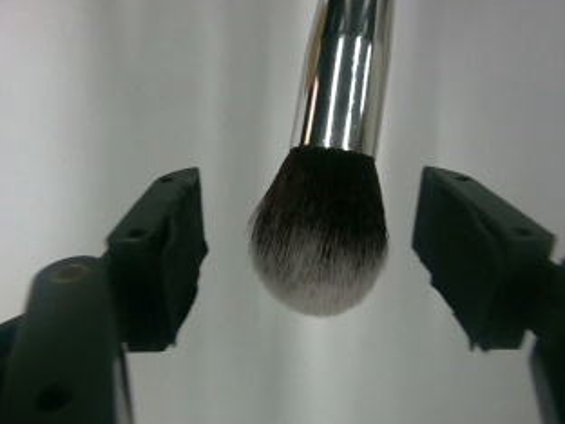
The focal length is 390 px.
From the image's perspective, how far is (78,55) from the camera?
0.632 ft

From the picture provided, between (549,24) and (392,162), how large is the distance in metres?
0.100

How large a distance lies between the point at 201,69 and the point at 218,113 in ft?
0.074

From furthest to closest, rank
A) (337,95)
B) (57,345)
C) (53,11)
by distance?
(53,11)
(337,95)
(57,345)

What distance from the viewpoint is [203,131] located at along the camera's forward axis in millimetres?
194

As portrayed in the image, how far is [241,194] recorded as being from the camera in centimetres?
19.6

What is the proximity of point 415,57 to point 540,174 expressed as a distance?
0.085 meters

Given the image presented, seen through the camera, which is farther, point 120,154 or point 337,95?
point 120,154

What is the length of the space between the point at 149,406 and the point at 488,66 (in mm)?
241

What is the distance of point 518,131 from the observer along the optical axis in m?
0.191

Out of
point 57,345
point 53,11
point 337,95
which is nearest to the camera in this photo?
point 57,345

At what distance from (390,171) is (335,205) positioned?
0.114 metres

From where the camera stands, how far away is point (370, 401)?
200 mm

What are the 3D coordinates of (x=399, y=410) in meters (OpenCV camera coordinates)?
(0.060, 0.102, 0.201)

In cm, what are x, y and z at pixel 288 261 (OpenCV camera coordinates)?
(0.1, 1.2, 9.1)

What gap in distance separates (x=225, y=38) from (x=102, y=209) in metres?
0.104

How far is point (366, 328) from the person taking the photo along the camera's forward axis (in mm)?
198

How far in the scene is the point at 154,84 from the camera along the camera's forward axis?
0.193m

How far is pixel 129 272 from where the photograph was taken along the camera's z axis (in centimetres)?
7.5

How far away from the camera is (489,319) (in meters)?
0.077

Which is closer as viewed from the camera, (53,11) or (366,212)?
(366,212)

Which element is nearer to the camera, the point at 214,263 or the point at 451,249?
the point at 451,249

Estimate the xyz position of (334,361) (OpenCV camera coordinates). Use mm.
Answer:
(26, 76, 200)
